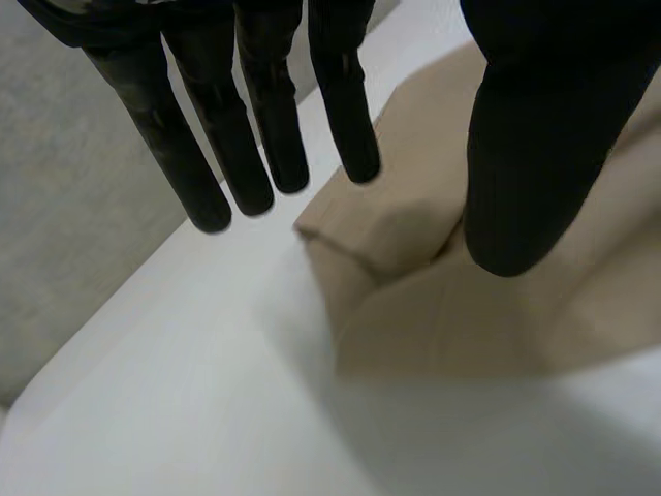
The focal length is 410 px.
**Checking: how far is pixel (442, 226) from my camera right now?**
8.6 inches

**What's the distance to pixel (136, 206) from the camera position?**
21.1 inches

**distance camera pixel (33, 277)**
19.6 inches

